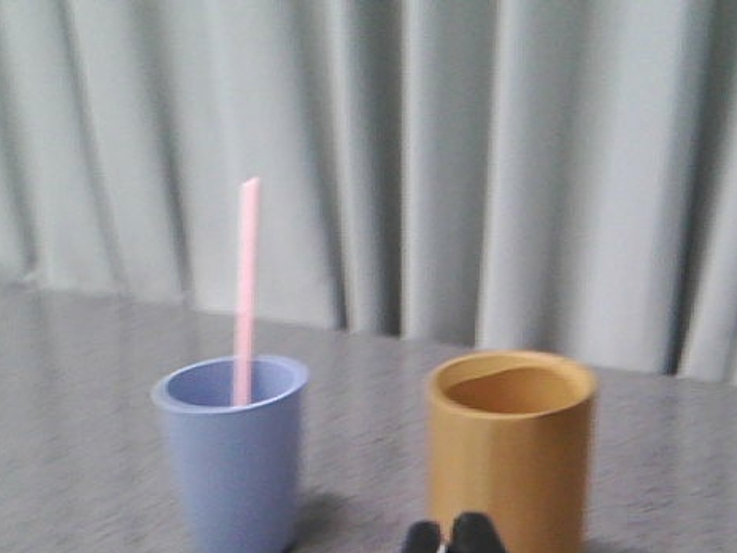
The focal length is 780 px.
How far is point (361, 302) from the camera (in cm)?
83.7
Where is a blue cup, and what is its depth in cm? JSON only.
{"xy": [232, 453], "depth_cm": 40.4}
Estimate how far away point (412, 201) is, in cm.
77.4
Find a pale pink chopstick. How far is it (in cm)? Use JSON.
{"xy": [250, 189], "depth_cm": 47.0}
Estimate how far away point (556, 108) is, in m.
0.707
